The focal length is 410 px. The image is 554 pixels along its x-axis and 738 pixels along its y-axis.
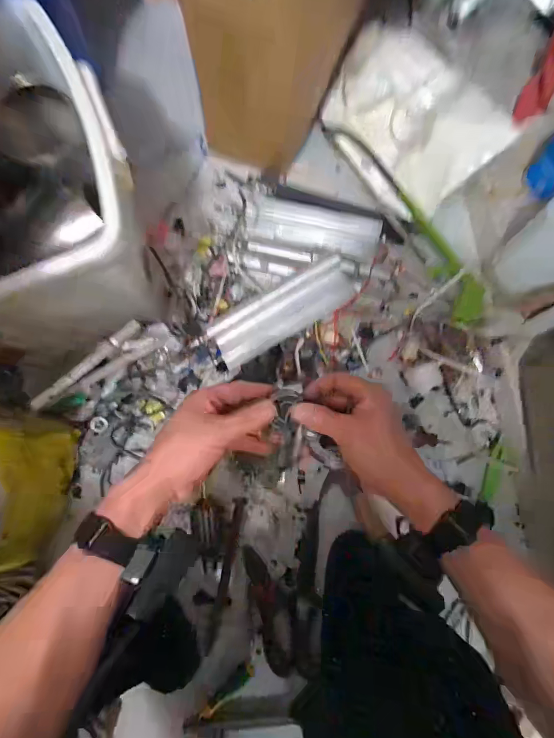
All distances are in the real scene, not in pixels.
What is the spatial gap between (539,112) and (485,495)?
67.2cm

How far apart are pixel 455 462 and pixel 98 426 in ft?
2.016

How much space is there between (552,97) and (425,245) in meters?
0.313

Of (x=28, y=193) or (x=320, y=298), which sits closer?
(x=28, y=193)

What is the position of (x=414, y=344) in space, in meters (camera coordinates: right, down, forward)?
(0.247, -0.045, 0.735)

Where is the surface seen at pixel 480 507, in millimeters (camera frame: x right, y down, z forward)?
(348, 236, 701)

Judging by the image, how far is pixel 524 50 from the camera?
782 millimetres

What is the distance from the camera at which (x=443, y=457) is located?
709mm

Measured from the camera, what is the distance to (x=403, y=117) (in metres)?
0.797

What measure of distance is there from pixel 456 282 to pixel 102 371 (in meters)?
0.639

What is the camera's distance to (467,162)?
720 millimetres

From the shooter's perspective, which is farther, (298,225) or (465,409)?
(298,225)

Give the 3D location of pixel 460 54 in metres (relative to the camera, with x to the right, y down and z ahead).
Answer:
(0.365, -0.628, 0.818)

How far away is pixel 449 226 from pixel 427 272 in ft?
0.313

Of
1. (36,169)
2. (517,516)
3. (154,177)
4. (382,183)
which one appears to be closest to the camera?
(36,169)

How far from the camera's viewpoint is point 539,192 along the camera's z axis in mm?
717

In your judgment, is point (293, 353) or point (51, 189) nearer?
point (51, 189)

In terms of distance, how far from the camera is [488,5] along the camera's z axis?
75.9 cm

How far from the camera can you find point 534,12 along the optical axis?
0.744m

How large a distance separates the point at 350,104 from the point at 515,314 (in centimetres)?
52.3

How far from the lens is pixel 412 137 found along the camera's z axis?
80.3cm

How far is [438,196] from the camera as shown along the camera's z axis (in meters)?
0.780

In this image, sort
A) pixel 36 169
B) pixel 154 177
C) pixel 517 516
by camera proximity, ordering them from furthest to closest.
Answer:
1. pixel 154 177
2. pixel 517 516
3. pixel 36 169
